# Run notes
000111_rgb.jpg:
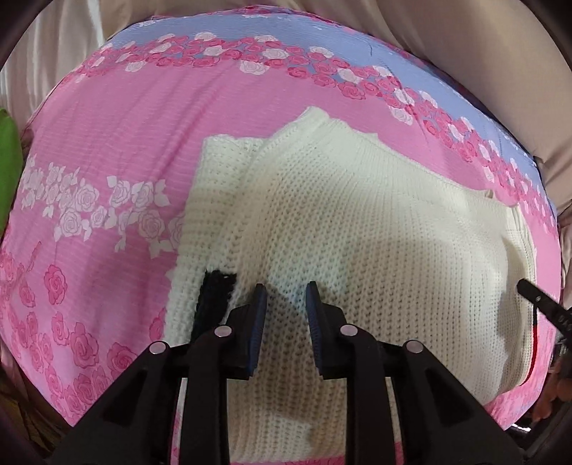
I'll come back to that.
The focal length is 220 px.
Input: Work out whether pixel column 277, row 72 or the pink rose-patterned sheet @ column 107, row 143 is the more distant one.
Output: pixel column 277, row 72
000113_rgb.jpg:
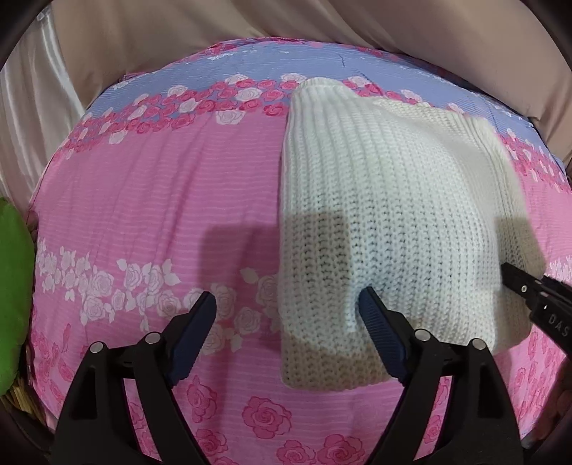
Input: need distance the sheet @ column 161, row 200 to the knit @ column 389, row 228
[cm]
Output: approx. 20.0 centimeters
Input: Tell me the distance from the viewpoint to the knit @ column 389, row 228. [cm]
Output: approx. 11.1 centimeters
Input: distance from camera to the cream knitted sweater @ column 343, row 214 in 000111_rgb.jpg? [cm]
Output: approx. 13.8 centimeters
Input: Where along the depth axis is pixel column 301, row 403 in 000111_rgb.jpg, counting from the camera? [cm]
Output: approx. 9.6 centimeters
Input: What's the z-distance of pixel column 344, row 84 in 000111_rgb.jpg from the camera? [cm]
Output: approx. 21.6 centimeters
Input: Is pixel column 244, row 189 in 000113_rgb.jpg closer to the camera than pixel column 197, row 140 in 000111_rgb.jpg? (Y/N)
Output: N
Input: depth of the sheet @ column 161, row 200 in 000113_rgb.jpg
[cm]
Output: approx. 19.2 centimeters
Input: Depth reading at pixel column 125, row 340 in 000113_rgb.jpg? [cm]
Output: approx. 13.9 centimeters
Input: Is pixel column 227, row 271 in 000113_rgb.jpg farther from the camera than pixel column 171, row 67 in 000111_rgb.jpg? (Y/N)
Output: N
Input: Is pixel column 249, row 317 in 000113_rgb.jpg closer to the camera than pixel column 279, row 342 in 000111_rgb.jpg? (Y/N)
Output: N
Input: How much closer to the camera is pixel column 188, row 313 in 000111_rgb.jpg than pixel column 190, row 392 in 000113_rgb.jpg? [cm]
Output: 2.5 centimeters
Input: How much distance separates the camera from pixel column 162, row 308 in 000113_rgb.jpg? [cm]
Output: approx. 15.2 centimeters
